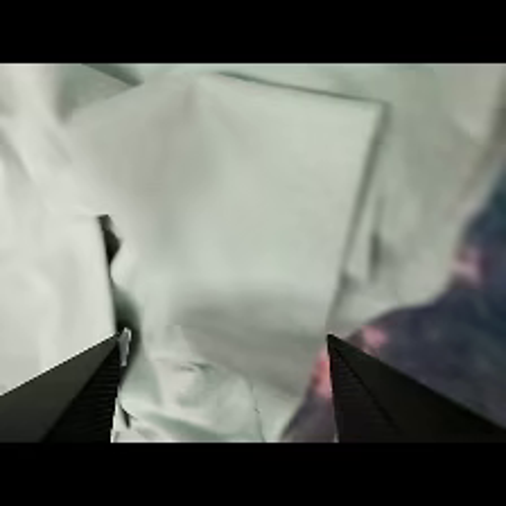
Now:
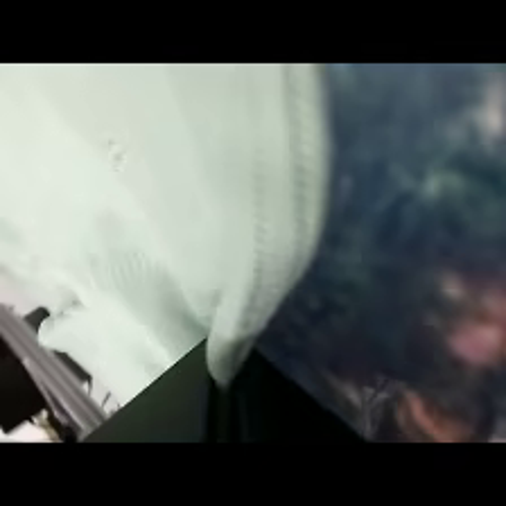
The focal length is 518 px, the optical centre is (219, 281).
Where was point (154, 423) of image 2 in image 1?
on the gripper
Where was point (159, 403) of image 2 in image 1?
on the gripper
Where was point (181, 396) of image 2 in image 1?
on the gripper
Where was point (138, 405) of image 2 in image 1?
on the gripper
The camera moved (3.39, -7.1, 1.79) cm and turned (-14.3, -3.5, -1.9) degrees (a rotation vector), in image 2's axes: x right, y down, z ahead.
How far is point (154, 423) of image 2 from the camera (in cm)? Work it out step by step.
Same point in image 1: it moves with the camera, so can't triangulate
Estimated depth: about 13.5 cm
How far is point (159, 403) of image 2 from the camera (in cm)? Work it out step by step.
Same point in image 1: it moves with the camera, so can't triangulate
Estimated depth: about 14.3 cm
